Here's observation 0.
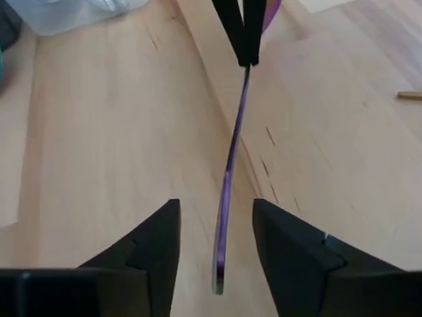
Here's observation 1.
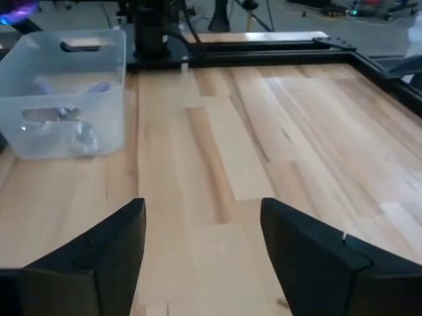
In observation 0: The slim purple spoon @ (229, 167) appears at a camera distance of 6.5 in.
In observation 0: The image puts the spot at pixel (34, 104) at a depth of 8.5 in.
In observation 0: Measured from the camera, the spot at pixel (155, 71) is 8.6 in away.
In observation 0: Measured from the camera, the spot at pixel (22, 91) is 8.9 in away.
